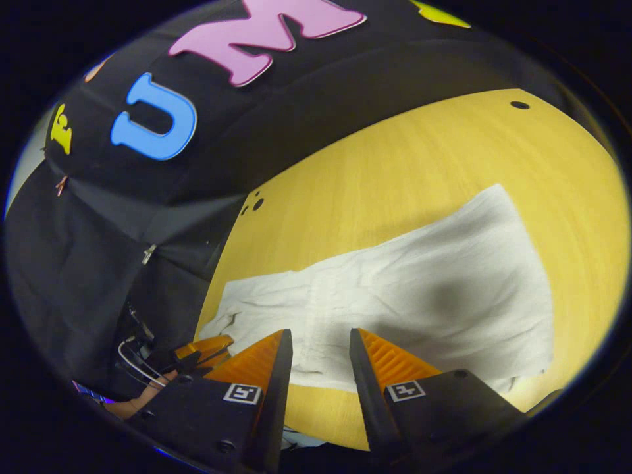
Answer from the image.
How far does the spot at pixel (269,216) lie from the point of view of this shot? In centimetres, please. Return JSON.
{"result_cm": 61.9}
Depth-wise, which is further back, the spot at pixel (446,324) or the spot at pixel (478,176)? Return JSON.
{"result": "spot at pixel (478,176)"}
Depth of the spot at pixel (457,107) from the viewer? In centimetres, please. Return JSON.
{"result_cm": 33.8}
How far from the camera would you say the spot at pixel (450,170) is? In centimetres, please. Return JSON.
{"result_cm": 27.8}
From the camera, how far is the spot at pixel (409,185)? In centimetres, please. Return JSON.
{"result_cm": 32.4}
